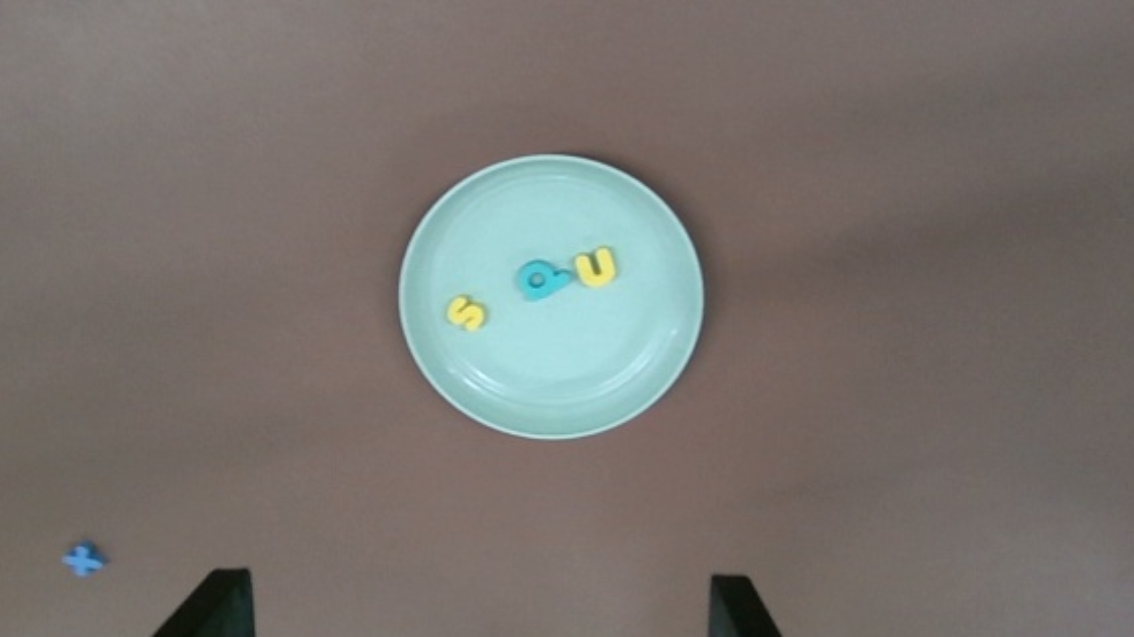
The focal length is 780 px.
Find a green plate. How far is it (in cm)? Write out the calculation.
Pixel: (557, 385)
Opposite edges: (399, 297), (704, 297)
Size in pixels = 704 - 399 = 305 px
Physical size ≈ 19.9 cm
Depth = focal length · physical size / size in pixels = 780 · 19.9 / 305 = 50.9 cm
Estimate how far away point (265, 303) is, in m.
0.542
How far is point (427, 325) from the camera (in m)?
0.528
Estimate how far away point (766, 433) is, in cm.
56.1
